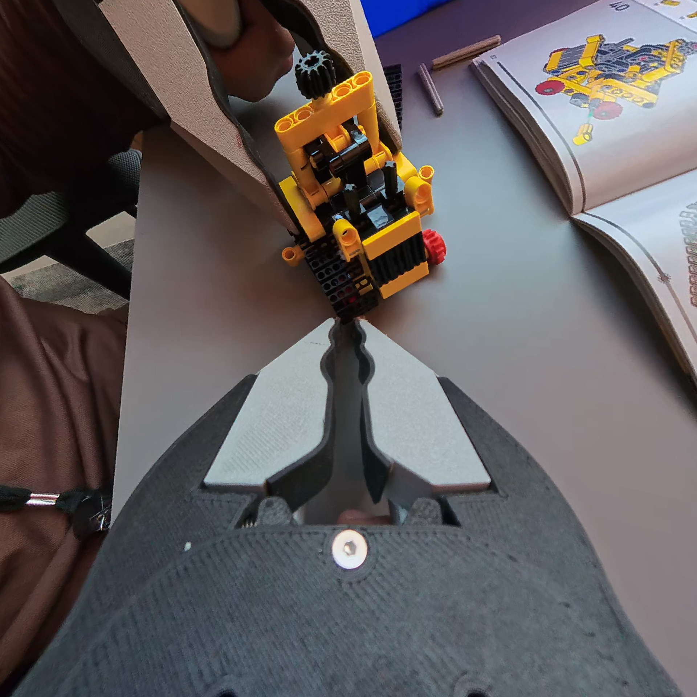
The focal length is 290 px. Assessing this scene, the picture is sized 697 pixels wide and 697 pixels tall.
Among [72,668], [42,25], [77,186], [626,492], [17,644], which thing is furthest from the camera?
[77,186]

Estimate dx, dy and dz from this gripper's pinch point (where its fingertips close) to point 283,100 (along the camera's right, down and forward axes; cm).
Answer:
(-4.6, -16.5, 5.9)

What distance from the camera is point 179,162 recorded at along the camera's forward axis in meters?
0.223

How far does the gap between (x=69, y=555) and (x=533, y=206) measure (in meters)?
0.394

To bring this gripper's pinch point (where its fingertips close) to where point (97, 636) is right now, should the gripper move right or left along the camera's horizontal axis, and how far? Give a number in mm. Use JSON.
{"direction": "left", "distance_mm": 35}

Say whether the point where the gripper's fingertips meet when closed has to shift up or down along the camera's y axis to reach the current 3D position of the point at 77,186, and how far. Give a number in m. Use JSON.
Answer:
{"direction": "up", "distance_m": 0.167}

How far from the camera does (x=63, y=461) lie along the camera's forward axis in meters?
0.230

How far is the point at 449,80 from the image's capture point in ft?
0.593

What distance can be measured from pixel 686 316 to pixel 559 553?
0.389 ft

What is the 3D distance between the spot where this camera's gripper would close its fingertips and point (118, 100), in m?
0.247

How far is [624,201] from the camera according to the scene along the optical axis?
0.135 metres

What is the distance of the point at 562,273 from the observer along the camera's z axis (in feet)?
0.455

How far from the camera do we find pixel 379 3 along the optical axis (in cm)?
18.5

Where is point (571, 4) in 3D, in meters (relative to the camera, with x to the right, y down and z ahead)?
(0.131, -0.202, 0.172)

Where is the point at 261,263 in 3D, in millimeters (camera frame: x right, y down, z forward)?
(-54, -53, 182)

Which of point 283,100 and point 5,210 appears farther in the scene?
point 5,210

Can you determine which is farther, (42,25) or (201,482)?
(42,25)

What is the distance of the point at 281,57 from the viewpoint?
0.520 ft

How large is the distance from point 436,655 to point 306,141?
0.143 m

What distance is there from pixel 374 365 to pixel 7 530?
29.3 centimetres

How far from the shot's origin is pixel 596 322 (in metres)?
0.130

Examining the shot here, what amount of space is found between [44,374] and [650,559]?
1.284 feet

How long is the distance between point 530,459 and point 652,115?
17.2 centimetres

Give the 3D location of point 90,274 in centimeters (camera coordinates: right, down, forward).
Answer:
(-37.4, -10.8, 42.4)

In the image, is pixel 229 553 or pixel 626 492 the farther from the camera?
pixel 626 492

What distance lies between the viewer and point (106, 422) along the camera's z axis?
259mm

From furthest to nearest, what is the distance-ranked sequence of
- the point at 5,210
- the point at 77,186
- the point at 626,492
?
1. the point at 77,186
2. the point at 5,210
3. the point at 626,492
